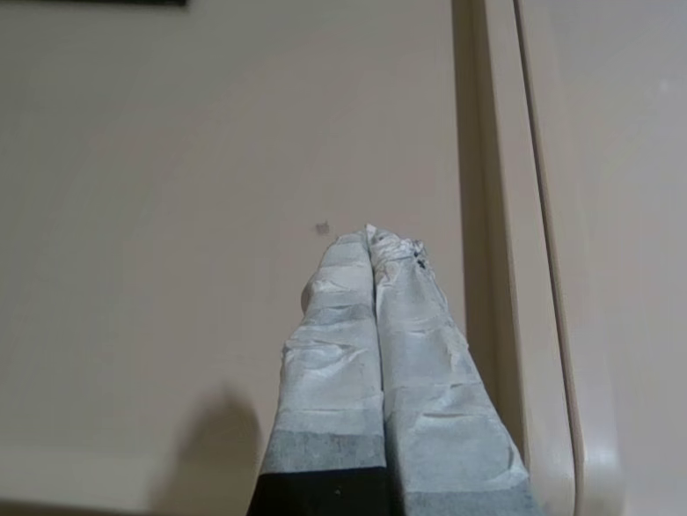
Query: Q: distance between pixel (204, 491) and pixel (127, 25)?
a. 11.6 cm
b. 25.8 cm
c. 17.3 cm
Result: b
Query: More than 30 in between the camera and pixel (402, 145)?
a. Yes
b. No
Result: b
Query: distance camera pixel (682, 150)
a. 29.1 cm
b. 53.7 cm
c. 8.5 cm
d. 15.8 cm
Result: a
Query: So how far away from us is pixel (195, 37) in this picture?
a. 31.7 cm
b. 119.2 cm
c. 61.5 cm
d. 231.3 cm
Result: a
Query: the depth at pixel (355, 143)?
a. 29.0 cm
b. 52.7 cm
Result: a
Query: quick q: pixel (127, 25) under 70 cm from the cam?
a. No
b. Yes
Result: b
